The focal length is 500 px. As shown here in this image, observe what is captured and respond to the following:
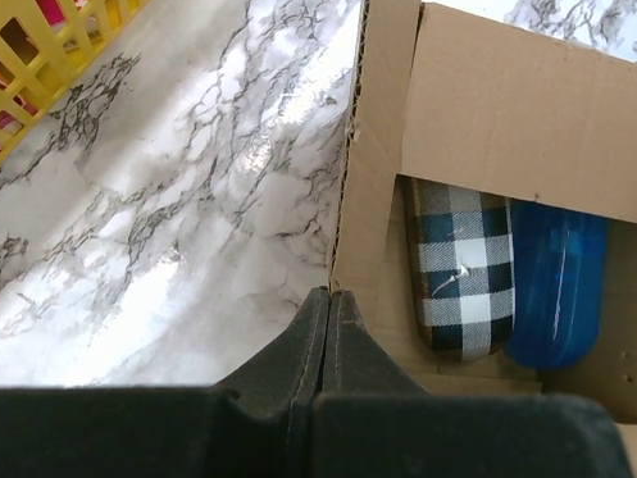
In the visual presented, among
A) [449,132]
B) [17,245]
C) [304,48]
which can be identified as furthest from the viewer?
[304,48]

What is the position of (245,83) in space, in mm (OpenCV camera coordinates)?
(-45, -96, 313)

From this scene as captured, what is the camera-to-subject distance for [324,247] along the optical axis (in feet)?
1.047

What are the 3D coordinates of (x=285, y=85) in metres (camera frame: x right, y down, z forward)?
(-0.021, -0.097, 0.318)

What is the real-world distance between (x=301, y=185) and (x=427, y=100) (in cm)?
10.8

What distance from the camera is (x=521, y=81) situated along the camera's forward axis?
234 mm

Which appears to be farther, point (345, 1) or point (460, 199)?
point (345, 1)

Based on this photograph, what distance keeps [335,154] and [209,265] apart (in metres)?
0.105

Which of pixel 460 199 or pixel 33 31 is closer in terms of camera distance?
pixel 33 31

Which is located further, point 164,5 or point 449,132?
point 164,5

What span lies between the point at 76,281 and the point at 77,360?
45mm

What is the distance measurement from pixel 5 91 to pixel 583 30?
1.222 feet

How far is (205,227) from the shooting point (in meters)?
0.306

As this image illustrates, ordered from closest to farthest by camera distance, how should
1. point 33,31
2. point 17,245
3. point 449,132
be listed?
point 33,31, point 449,132, point 17,245

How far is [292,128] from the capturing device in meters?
0.318

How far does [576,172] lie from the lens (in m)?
0.238

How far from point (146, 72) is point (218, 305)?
0.145 meters

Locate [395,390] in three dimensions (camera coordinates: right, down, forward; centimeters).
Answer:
(1.2, 2.3, 7.7)

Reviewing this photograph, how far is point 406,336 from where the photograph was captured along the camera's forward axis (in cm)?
31.5

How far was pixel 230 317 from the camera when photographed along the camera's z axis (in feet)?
1.006

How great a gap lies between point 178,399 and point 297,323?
7.9 centimetres

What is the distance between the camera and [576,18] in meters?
0.360

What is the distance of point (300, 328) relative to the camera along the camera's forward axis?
4.32 inches
